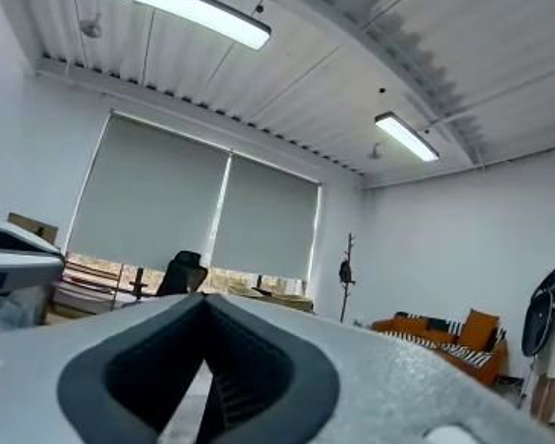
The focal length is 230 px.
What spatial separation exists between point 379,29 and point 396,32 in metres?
0.125

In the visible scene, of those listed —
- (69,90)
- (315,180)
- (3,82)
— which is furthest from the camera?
(315,180)

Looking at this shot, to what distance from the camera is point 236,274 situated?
295.2 cm

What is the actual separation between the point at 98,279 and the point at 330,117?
3.068 metres

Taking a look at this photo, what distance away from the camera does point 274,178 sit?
10.617ft

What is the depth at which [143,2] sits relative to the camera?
759mm

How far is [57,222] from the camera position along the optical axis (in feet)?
5.293

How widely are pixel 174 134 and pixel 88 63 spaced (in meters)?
1.308

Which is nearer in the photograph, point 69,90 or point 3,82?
point 3,82

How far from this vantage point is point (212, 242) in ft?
8.938

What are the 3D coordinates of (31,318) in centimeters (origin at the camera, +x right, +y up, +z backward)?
(-183.5, -89.9, -111.6)

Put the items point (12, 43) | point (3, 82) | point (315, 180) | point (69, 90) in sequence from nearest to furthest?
point (12, 43) → point (3, 82) → point (69, 90) → point (315, 180)

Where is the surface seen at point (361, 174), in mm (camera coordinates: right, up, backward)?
(1433, 767, -3901)

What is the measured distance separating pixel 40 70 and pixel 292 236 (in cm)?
388.3

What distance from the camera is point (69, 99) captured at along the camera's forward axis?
156.5cm

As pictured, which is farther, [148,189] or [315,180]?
[315,180]

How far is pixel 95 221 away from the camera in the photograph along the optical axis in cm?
191.5

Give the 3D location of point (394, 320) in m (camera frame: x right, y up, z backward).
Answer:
(1.609, -1.327, -3.079)

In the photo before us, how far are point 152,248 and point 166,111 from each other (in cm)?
159.0

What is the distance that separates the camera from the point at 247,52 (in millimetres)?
1543

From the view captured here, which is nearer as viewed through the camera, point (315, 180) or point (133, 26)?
point (133, 26)

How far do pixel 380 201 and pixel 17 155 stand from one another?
16.439ft

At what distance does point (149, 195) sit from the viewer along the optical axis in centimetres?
226.8
